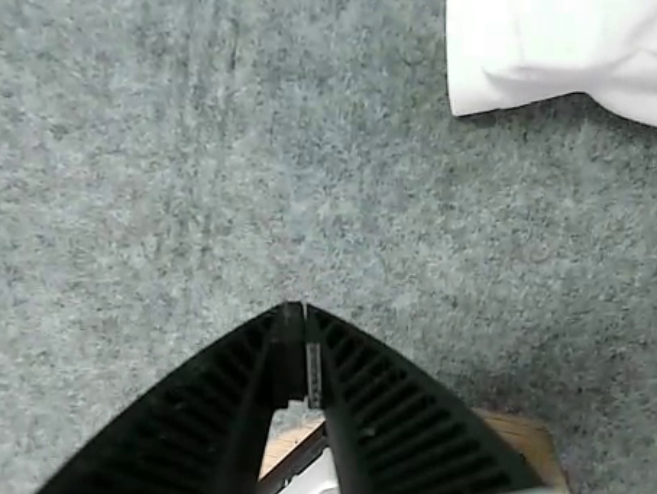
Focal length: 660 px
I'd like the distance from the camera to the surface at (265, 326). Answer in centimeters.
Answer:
12.4 centimeters
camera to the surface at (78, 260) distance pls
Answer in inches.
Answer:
7.5 inches
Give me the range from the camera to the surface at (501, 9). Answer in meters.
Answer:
0.156 meters
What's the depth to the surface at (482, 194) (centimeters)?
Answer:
18.0 centimeters
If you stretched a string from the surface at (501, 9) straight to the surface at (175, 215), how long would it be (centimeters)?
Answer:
10.1 centimeters
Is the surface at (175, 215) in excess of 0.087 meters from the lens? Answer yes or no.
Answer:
yes
